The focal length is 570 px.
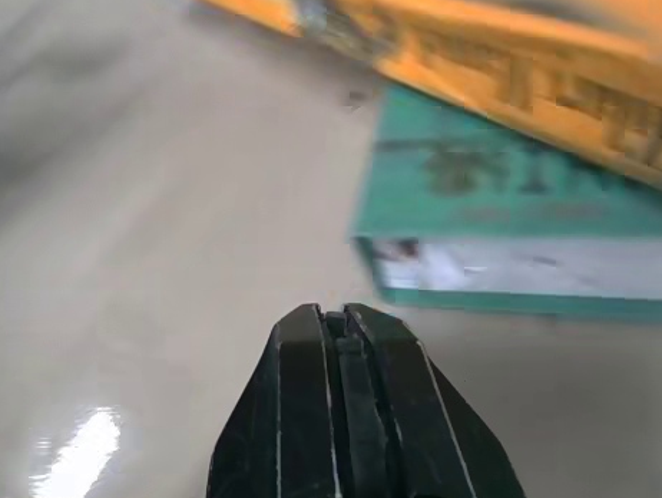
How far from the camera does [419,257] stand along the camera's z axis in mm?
133

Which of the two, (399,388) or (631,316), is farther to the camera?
(631,316)

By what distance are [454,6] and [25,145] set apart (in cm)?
20.5

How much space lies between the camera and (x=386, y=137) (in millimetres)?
148

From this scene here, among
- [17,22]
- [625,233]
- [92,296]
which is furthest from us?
[17,22]

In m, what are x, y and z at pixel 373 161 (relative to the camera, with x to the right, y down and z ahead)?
(0.010, -0.022, 0.144)

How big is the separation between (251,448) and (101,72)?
24.6cm

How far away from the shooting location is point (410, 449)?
2.40 inches

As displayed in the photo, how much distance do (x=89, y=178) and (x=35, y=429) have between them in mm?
102

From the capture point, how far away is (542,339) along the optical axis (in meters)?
0.14

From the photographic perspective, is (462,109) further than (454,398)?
Yes

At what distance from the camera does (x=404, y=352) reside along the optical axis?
0.07 metres

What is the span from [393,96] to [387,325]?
9.1 cm

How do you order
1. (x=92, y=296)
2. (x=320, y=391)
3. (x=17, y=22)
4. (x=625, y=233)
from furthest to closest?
(x=17, y=22), (x=92, y=296), (x=625, y=233), (x=320, y=391)

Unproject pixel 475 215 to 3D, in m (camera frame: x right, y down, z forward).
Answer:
(0.031, -0.007, 0.126)

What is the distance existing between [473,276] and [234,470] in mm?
88

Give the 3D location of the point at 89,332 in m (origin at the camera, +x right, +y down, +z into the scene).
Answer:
(-0.078, 0.027, 0.175)

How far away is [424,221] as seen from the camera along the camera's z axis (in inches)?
5.06

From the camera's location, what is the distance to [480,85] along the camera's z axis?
0.13m

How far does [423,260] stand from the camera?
13.4 centimetres

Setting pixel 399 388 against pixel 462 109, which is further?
pixel 462 109

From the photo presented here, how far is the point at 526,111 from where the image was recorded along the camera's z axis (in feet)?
0.42

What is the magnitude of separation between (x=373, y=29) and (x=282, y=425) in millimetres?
116
